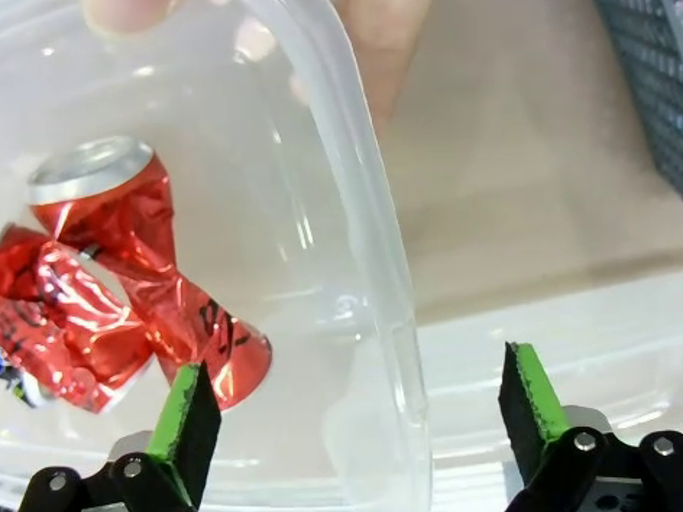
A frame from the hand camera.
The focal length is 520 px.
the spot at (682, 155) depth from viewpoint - 0.259 m.
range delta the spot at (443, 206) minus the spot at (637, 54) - 0.101 m.
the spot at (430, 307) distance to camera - 0.402 m.
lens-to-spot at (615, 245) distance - 0.359 m.
